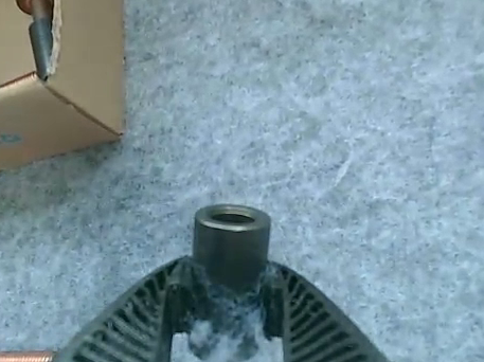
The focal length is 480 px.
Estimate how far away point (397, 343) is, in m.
0.15
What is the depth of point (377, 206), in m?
0.17
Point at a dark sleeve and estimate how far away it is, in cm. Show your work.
Position in the image: (233, 243)
Opposite edges: (193, 244), (267, 251)
Span in pixels = √((267 - 193)² + (251 - 244)²) = 74 px
Physical span ≈ 1.7 cm
Distance = focal length × physical span / span in pixels = 480 × 1.7 / 74 = 11.0 cm
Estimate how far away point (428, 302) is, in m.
0.15
